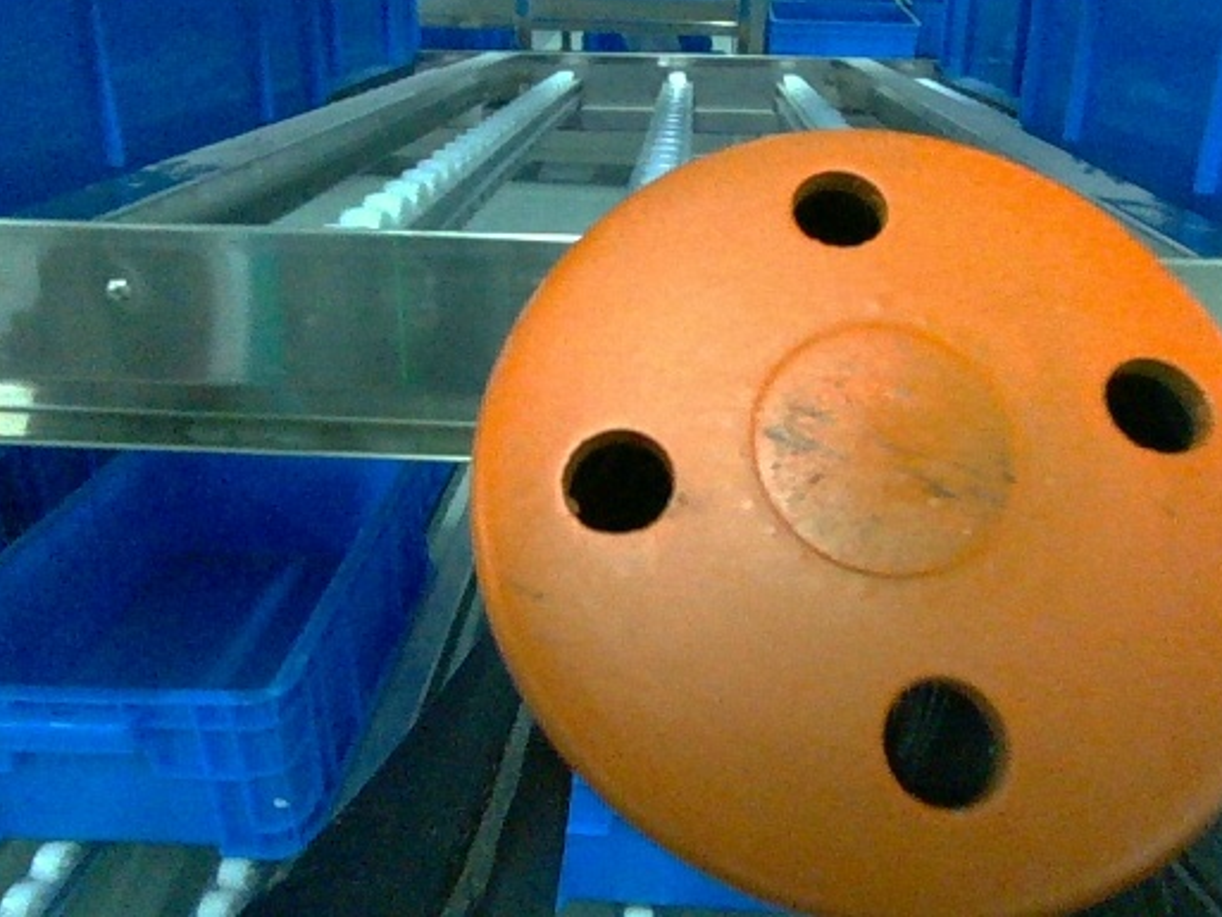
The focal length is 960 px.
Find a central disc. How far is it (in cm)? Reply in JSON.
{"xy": [894, 527], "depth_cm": 7.3}
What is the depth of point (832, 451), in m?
0.074
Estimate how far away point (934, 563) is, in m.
0.072
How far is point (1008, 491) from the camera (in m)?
0.073
